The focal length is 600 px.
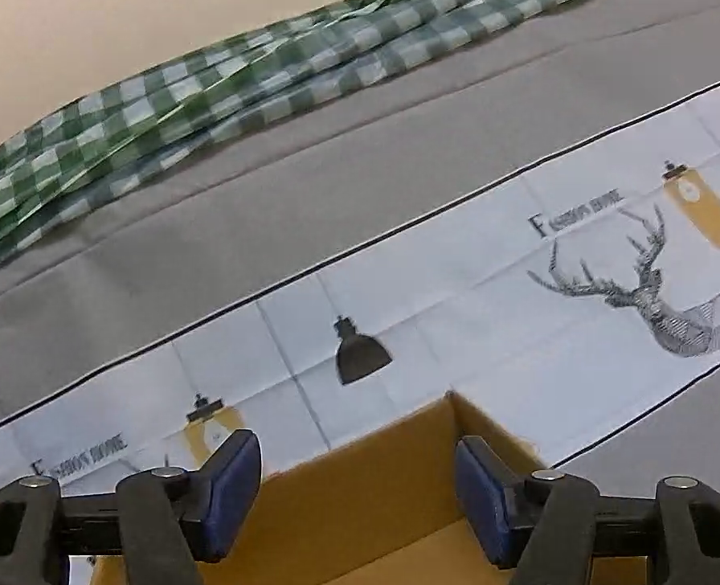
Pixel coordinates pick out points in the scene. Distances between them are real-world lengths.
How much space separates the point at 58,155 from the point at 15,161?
0.466 feet

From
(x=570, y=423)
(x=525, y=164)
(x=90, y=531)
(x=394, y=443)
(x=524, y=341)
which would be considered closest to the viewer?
(x=90, y=531)

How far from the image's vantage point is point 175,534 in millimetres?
74

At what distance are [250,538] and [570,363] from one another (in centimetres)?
35.3

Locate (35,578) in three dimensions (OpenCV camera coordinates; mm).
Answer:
(-40, 35, 59)

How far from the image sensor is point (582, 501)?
0.084 metres

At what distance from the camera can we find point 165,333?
599 millimetres

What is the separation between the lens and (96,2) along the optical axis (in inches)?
28.11

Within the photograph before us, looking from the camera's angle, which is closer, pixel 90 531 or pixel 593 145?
pixel 90 531

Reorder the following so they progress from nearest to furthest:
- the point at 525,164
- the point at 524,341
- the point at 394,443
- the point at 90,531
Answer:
1. the point at 90,531
2. the point at 394,443
3. the point at 524,341
4. the point at 525,164

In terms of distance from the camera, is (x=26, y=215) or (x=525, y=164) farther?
(x=525, y=164)

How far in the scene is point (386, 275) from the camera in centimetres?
63.0

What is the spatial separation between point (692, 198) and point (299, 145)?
470 mm

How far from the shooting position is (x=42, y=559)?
6.5cm

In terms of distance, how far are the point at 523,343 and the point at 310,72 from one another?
1.235ft

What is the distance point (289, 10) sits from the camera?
0.785 m

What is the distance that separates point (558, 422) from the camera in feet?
1.740

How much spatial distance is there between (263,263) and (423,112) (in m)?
0.254

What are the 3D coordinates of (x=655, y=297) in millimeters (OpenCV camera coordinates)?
(315, 4, 586)

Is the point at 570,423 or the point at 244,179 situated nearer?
the point at 570,423

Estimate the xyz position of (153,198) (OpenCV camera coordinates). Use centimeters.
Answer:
(-22.1, -10.1, 61.0)

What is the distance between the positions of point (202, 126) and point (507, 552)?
24.03 inches

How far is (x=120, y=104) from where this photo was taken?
71.5 cm
